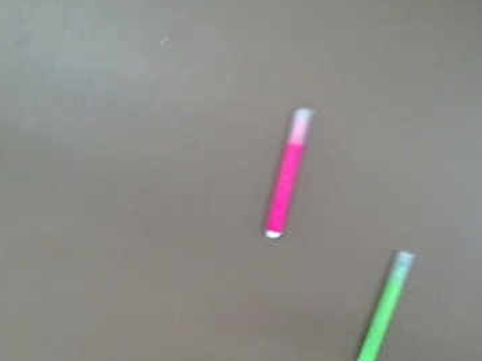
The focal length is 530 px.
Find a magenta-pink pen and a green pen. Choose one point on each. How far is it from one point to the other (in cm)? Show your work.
Magenta-pink pen: pixel (278, 218), depth ≈ 53.7 cm
Green pen: pixel (392, 290), depth ≈ 55.2 cm
Difference across the image ≈ 14.3 cm
Depth difference = 55.2 - 53.7 = 1.5 cm
Total distance = √(difference across the image² + depth difference²) = √(14.3² + 1.5²) = 14.4 cm
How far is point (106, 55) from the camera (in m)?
0.524
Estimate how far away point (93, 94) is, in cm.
52.9
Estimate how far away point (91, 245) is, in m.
0.548
